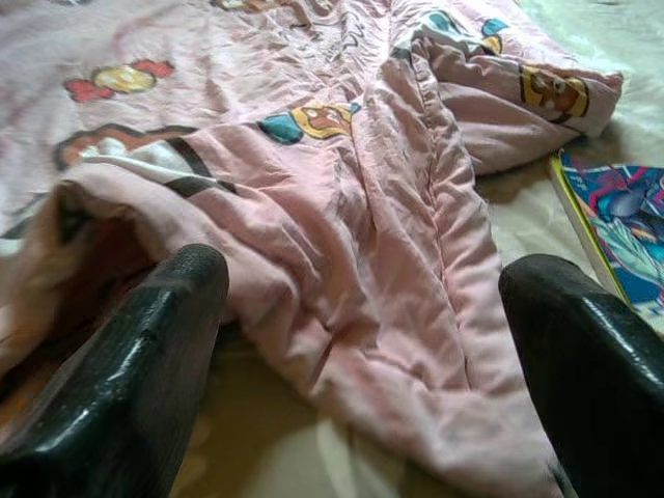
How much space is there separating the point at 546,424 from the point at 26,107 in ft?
1.65

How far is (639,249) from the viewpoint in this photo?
12.84 inches

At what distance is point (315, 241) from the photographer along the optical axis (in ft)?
0.83

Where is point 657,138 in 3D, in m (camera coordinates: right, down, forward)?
(0.357, -0.123, 0.456)

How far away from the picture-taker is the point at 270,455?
0.716 ft

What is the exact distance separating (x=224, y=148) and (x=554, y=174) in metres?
0.30

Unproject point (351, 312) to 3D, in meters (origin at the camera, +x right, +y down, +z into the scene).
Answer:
(0.010, 0.038, 0.251)

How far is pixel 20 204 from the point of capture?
33.1cm

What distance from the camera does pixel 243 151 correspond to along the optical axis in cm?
29.7

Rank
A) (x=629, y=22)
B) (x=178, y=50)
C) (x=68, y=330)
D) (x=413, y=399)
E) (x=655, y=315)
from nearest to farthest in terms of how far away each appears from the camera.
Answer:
(x=68, y=330)
(x=413, y=399)
(x=655, y=315)
(x=178, y=50)
(x=629, y=22)

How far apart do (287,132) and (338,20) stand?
15.43 inches

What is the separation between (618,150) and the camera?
17.40 inches

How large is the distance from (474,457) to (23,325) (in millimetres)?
218

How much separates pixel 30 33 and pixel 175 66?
15.5 cm

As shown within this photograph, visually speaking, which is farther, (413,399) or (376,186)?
(376,186)

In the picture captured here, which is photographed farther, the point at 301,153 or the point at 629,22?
the point at 629,22

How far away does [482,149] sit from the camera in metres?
0.37

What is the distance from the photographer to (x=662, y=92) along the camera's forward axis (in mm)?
515

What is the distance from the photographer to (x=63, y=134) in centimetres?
39.1

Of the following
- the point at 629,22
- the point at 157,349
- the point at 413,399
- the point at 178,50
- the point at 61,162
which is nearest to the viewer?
the point at 157,349

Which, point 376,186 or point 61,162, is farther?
point 61,162

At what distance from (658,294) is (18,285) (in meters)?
0.39

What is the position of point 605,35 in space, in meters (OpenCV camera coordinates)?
(0.433, -0.343, 0.660)
